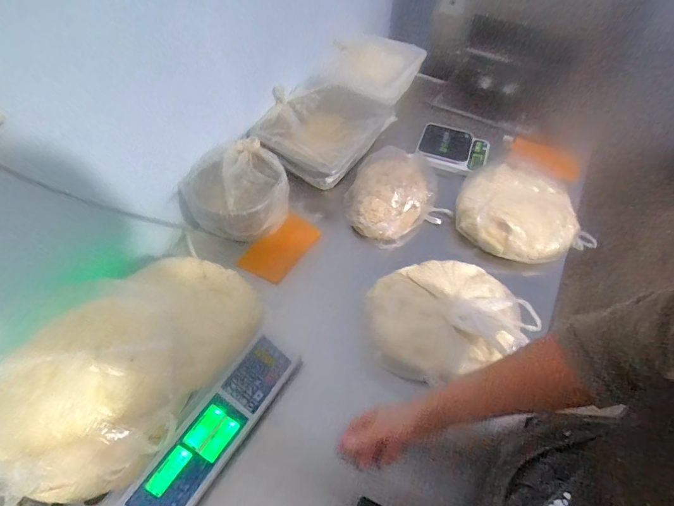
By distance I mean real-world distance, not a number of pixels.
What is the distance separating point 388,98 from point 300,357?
2.496ft

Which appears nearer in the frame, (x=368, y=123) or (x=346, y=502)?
(x=346, y=502)

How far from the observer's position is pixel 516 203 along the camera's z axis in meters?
0.820

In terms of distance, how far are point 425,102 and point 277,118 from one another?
474 mm

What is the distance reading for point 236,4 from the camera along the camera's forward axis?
1.142 meters

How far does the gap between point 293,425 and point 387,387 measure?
19.3cm

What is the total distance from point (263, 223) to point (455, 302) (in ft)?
1.416

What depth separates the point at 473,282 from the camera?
0.710 metres

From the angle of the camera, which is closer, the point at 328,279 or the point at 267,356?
the point at 267,356

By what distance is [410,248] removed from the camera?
82.6cm

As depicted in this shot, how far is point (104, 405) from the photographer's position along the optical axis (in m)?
0.413

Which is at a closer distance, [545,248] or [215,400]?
[215,400]

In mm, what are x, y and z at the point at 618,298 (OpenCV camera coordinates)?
(628, 101, 805)

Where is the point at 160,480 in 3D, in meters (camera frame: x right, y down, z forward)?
(-0.252, 0.325, 0.516)

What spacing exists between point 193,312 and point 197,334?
1.53 inches

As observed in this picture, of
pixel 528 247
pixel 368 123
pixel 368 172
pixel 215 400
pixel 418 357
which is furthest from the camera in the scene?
pixel 368 123

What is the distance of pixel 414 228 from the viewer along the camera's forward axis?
851 mm

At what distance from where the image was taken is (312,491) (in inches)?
25.58

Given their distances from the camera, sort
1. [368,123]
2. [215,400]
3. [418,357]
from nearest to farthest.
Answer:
[215,400]
[418,357]
[368,123]

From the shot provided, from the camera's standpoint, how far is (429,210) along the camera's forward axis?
2.861 feet

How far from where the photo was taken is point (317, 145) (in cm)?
90.7

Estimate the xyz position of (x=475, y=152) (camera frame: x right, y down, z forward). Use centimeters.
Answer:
(38.4, -27.9, 99.7)

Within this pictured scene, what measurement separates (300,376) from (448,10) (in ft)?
4.095
